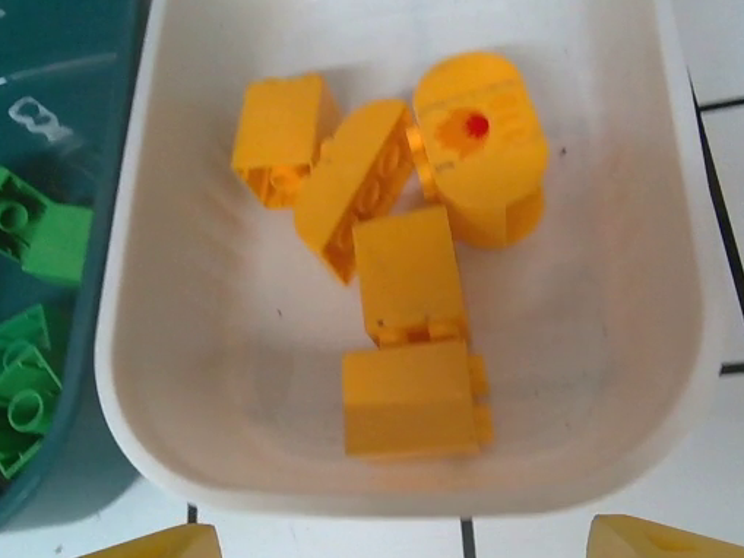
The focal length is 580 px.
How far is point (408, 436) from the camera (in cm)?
16.9
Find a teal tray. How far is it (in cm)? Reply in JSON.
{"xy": [29, 63], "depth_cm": 28.4}
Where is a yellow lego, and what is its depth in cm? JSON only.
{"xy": [290, 114], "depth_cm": 21.1}
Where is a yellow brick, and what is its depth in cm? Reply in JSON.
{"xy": [410, 395], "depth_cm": 17.1}
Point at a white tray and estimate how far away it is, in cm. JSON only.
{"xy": [224, 333], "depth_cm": 21.5}
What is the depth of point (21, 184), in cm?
24.2
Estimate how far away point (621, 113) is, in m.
0.187
